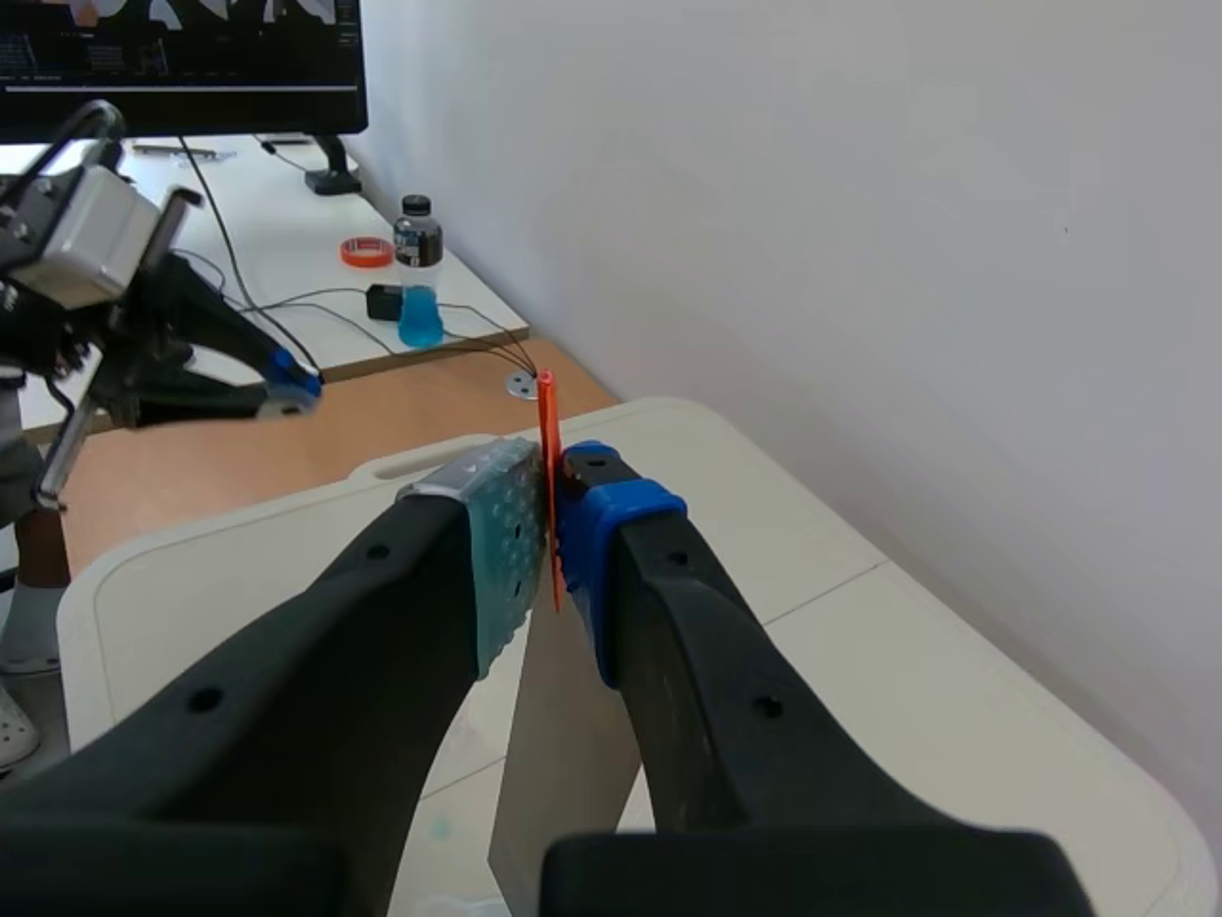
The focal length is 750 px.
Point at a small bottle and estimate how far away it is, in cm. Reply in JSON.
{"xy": [417, 234], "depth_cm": 104.8}
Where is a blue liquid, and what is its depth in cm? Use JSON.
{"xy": [417, 316], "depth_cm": 114.2}
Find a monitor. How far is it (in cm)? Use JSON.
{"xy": [184, 65], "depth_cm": 120.4}
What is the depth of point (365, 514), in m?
0.57
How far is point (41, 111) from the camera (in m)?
1.14
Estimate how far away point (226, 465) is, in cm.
90.9
